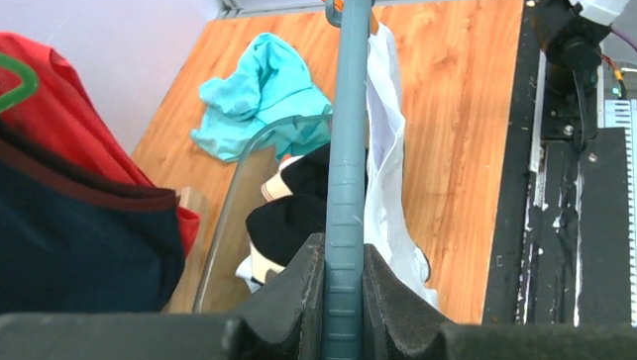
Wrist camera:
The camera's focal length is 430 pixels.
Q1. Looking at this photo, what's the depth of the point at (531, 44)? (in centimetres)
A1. 69.9 cm

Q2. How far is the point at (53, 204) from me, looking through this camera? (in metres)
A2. 0.470 m

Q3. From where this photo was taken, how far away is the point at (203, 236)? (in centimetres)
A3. 70.7 cm

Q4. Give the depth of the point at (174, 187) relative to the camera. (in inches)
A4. 31.2 in

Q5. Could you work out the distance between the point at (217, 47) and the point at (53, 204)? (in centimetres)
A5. 60.7 cm

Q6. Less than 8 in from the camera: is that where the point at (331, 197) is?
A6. Yes

